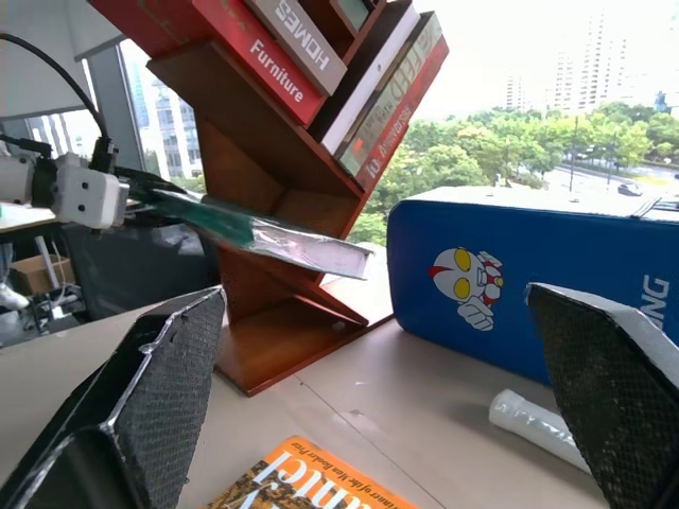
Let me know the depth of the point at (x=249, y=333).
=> Around 52.7 centimeters.
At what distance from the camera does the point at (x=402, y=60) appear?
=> Around 45.5 centimeters.
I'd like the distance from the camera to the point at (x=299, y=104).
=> Around 38.6 centimeters.
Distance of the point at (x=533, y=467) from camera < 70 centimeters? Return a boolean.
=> True
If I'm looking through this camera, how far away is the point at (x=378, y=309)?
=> Around 55.3 centimeters.
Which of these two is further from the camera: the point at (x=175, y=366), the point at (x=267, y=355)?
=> The point at (x=267, y=355).
